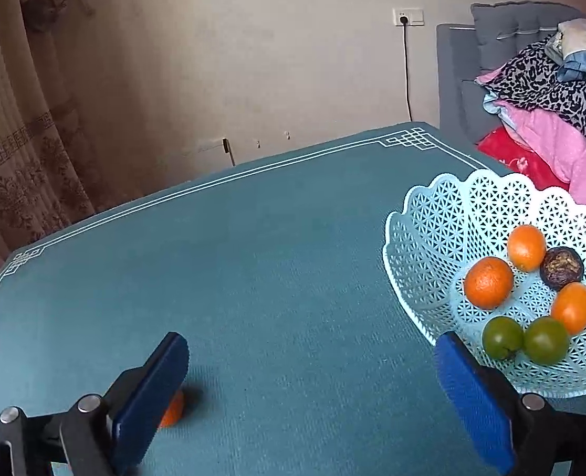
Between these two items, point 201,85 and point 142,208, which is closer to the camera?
point 142,208

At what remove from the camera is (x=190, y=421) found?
189 mm

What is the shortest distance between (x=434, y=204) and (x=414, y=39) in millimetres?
1491

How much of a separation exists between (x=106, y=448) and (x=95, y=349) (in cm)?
23.7

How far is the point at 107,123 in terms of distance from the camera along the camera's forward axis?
3.803 feet

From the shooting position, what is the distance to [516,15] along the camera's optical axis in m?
1.062

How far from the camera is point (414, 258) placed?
0.233 meters

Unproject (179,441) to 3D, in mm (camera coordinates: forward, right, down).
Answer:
(177, -78, 135)

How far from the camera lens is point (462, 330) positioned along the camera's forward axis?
20.0 centimetres

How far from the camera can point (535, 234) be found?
21.5 centimetres

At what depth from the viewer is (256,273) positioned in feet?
0.955

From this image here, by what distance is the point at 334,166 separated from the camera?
1.394ft

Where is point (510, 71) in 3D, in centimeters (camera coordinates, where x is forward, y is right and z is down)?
(112.2, 100.8, -80.3)

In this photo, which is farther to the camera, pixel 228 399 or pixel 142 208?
pixel 142 208

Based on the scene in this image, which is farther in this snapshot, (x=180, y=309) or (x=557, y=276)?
(x=180, y=309)

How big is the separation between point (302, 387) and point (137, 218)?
33.3cm

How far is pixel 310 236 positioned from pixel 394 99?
4.665 feet

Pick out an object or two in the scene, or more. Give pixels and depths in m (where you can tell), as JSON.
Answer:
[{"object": "small orange fruit", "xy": [172, 412]}, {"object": "table", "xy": [259, 271], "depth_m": 0.293}, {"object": "pale blue lattice basket", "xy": [417, 239], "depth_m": 0.241}, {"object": "dark wrinkled fruit", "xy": [562, 265], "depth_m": 0.192}]
